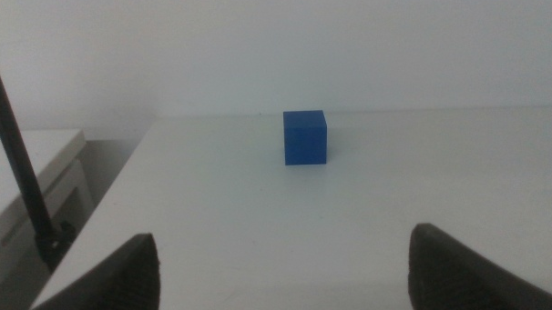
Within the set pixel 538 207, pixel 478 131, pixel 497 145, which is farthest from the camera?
pixel 478 131

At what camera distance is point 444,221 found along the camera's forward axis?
1.290ft

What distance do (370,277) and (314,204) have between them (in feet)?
0.377

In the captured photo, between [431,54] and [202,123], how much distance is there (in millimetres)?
353

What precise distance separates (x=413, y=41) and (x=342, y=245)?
1.136ft

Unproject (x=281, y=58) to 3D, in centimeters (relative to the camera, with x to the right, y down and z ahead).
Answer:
(0.9, -14.2, 60.5)

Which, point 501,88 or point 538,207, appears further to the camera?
point 501,88

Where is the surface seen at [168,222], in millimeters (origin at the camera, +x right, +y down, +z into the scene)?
(-108, 68, 416)

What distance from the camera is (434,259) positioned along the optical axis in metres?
0.101

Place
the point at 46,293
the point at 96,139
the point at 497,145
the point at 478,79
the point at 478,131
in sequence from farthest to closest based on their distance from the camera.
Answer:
the point at 96,139
the point at 478,79
the point at 478,131
the point at 497,145
the point at 46,293

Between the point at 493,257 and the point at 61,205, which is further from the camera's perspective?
the point at 61,205

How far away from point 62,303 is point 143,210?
0.372 metres

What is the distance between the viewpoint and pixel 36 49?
2.040ft

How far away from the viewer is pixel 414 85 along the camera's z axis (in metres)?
0.611

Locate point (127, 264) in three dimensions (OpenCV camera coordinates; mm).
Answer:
(-34, 25, 96)

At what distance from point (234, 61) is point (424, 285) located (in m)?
0.543

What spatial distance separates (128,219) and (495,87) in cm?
53.1

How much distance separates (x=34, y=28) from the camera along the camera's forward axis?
0.607 metres

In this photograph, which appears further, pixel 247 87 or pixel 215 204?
pixel 247 87

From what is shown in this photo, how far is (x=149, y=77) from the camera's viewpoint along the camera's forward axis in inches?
24.88

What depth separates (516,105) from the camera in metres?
0.615

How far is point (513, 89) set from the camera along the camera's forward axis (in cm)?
60.3

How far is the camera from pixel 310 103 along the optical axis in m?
0.635
